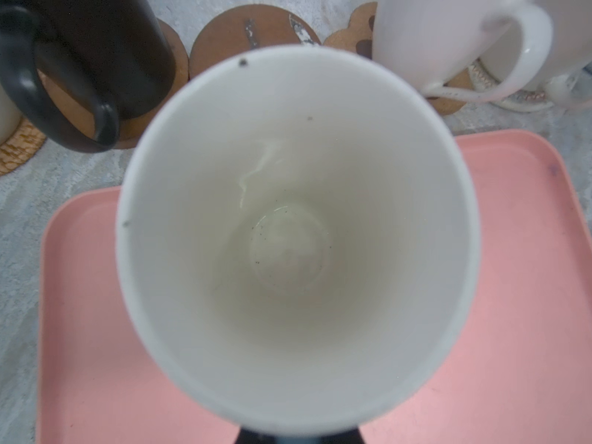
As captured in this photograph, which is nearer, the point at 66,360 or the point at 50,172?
the point at 66,360

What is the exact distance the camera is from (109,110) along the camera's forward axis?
0.534ft

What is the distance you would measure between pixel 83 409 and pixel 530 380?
298 millimetres

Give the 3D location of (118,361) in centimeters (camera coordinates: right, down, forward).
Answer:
(-11.8, 8.7, 16.3)

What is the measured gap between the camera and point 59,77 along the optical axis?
14.6 centimetres

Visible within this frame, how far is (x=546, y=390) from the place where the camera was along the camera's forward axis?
0.553 feet

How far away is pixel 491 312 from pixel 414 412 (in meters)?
0.08

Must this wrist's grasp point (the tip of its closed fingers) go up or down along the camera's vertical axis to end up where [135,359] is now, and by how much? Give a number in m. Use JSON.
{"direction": "down", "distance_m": 0.035}

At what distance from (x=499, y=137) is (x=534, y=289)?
109 millimetres

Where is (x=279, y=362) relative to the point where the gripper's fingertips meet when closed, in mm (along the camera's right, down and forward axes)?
(-4, -15, -24)

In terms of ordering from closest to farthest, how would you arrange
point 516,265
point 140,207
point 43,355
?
point 140,207 < point 43,355 < point 516,265

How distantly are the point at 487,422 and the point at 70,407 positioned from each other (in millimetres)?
273

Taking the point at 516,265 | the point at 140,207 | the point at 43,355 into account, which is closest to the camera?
the point at 140,207

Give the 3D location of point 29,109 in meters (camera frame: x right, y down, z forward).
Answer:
(-0.123, -0.048, 0.113)

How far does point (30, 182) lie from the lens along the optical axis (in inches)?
7.32

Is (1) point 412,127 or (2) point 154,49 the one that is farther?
(2) point 154,49

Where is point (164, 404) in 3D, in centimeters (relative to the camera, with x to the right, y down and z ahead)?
(-8.6, 11.2, 15.9)

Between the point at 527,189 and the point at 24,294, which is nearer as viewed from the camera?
the point at 24,294

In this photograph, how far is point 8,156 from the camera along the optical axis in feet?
0.60

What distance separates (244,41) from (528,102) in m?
0.24

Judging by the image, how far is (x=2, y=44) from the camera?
105 mm

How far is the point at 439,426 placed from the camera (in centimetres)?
16.2

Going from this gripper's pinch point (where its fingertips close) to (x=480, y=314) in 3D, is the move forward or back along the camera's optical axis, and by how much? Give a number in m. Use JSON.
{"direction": "forward", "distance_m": 0.082}

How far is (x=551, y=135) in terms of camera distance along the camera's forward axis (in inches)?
8.14

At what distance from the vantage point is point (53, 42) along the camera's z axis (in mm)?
124

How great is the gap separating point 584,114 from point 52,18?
365mm

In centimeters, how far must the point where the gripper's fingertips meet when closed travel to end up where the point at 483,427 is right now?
16.1
